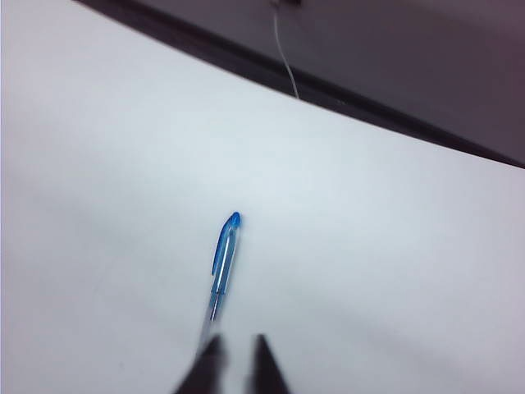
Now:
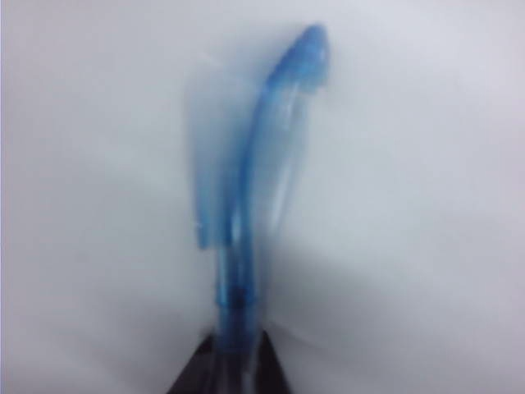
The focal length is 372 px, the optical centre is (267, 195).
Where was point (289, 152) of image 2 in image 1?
[224, 250]
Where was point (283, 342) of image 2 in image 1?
[225, 311]
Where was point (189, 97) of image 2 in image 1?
[198, 237]
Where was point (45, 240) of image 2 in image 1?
[154, 281]
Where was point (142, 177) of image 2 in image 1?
[184, 260]
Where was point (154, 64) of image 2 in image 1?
[189, 230]
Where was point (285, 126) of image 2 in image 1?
[223, 243]
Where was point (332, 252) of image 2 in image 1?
[238, 279]
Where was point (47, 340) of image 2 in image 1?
[151, 315]
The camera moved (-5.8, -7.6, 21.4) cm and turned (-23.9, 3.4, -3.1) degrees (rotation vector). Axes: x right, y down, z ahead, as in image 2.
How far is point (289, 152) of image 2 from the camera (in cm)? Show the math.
Same point in image 1: (224, 250)
Lens distortion: small
Without the rotation = (224, 250) rotated by (23.9, -3.4, 3.1) degrees = (201, 89)
Disparity in x = 201 - 289 = -88 px
Pixels from centre = 201 - 267 = -66 px
Depth = (focal length * move right - pixels from centre * move ahead) / disparity = (372 * (-5.8) - (-66) * 21.4) / (-88) = (-2157.6 - (-1412.4)) / (-88) = -745.2 / (-88) = 8.5 cm
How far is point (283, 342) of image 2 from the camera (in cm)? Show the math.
Same point in image 1: (225, 311)
Lens distortion: small
Without the rotation = (225, 311) rotated by (23.9, -3.4, 3.1) degrees = (202, 149)
Disparity in y = 149 - 342 = -193 px
Pixels from centre = 149 - 195 = -46 px
Depth = (focal length * move down - pixels from centre * move ahead) / disparity = (372 * (-7.6) - (-46) * 21.4) / (-193) = (-2827.2 - (-984.4)) / (-193) = -1842.8 / (-193) = 9.5 cm
